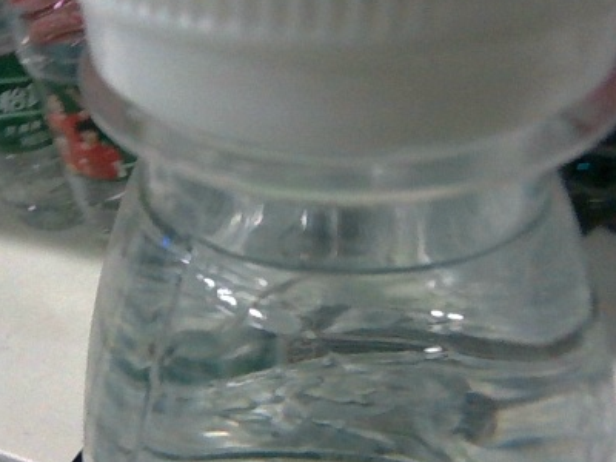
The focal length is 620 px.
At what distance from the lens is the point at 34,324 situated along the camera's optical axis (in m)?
0.302

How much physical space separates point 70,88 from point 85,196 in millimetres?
67

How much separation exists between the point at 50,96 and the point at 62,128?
0.052 feet

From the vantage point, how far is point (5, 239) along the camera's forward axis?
0.347 m

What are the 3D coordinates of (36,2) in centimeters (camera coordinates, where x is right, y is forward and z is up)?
(-10.6, 22.8, 8.9)

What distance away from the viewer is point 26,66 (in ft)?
0.824

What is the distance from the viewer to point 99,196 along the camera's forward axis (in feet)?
0.962

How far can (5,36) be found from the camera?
0.264 meters

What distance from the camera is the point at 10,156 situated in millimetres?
307

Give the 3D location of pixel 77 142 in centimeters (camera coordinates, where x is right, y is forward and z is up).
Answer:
(-10.3, 26.6, 4.0)

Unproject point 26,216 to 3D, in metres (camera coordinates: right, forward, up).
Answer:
(-0.164, 0.346, 0.008)

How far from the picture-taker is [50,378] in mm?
280

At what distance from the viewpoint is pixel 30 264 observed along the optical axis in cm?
33.3

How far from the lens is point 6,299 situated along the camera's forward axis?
315 millimetres
